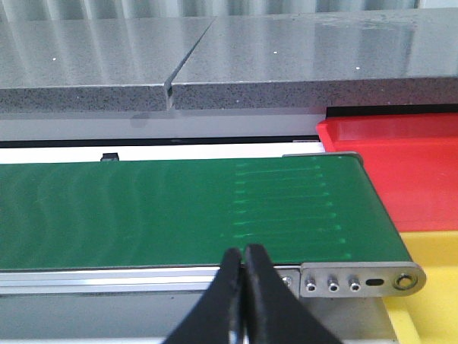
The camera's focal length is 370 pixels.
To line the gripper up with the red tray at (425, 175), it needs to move 8.8 inches to the right.
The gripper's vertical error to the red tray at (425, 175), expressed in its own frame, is 3.7 inches down.
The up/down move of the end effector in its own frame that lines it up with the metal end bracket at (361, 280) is 3.2 inches down.
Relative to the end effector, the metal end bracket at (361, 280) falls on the right.
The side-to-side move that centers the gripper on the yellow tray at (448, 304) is 6.3 inches to the right.
